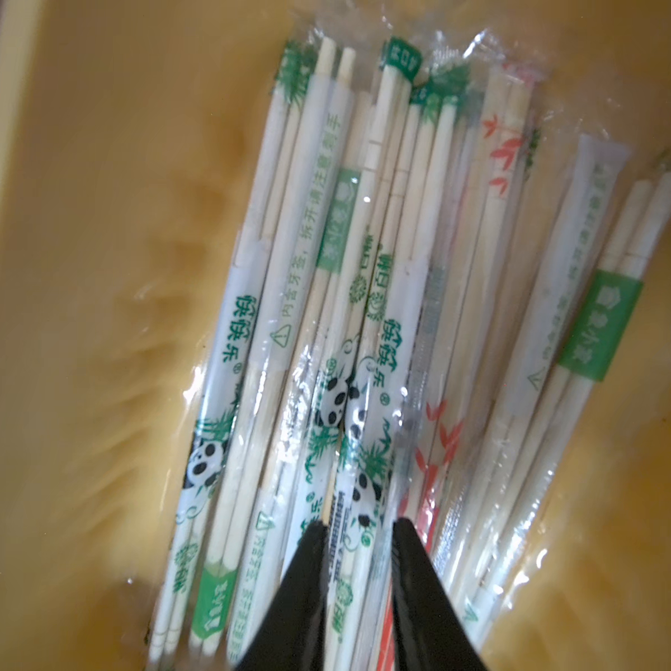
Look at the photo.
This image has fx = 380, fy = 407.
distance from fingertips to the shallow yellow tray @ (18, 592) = 9.2 centimetres
